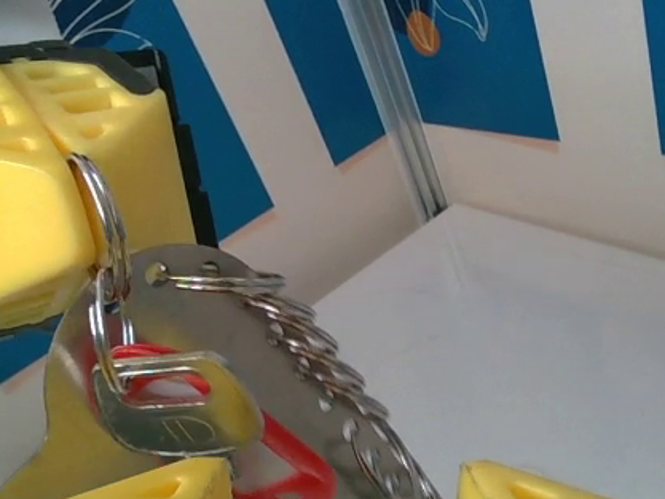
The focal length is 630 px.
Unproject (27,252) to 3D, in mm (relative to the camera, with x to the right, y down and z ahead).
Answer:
(-47, 1, 96)

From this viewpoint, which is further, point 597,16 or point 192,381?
point 597,16

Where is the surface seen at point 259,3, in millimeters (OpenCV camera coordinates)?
(-92, -307, 790)

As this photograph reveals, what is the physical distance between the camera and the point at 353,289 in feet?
2.829

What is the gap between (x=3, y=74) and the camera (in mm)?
128

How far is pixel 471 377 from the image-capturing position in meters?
0.641

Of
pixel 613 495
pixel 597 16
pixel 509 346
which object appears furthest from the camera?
pixel 509 346

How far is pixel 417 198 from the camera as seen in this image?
0.987 metres

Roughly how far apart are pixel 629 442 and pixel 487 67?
44.9cm

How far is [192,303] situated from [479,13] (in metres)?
0.695

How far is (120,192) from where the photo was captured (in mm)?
100

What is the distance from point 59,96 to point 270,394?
0.070 metres

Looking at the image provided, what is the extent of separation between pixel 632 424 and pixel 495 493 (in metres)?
0.516

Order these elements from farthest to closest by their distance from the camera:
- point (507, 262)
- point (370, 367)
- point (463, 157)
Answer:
1. point (463, 157)
2. point (507, 262)
3. point (370, 367)

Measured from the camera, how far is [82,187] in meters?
0.094

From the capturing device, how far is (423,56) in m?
0.838

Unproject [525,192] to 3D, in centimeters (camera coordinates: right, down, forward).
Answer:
(25.1, -7.4, 81.5)

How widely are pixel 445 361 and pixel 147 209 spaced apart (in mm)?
600

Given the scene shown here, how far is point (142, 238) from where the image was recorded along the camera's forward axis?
10.6 cm

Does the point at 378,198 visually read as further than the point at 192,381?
Yes

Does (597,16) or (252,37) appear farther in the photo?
(252,37)

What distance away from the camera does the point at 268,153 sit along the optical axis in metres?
0.847

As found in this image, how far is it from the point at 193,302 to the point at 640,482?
49.1 cm
